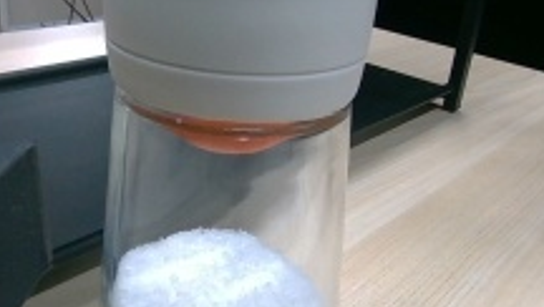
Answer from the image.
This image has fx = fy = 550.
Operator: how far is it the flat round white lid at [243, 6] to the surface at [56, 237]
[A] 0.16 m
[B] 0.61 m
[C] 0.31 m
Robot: A
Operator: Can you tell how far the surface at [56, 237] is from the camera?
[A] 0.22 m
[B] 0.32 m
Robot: A
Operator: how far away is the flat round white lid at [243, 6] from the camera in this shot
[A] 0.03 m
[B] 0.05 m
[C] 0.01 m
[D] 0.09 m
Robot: D
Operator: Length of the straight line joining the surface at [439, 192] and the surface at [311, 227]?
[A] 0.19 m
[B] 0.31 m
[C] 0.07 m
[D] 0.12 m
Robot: A
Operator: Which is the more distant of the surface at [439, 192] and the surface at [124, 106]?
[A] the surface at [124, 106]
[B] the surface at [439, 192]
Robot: B
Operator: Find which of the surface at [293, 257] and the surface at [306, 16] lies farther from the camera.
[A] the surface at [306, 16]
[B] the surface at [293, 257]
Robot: B
